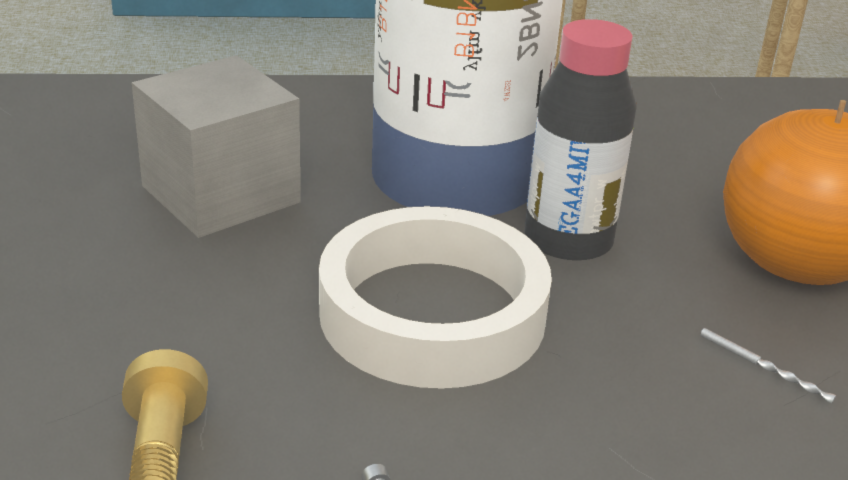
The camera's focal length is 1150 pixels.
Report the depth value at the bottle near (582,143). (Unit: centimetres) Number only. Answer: 50.0
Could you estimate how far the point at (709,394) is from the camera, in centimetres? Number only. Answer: 45.9
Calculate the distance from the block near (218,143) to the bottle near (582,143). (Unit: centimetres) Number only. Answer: 16.3
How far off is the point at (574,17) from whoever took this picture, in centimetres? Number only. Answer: 231.0
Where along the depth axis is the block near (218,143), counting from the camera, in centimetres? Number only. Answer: 51.6
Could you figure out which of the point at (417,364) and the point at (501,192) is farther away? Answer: point at (501,192)
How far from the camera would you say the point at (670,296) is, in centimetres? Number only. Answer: 51.4
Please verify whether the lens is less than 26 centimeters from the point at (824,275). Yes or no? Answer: no
